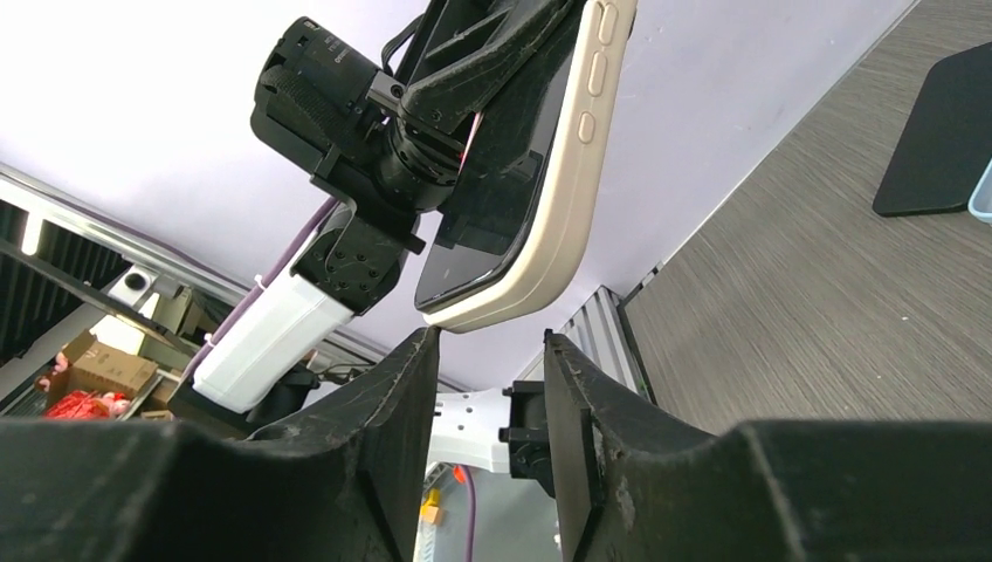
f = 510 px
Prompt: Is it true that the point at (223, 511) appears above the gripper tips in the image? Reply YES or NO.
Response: NO

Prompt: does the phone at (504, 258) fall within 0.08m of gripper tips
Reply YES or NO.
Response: YES

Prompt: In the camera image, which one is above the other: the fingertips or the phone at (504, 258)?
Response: the phone at (504, 258)

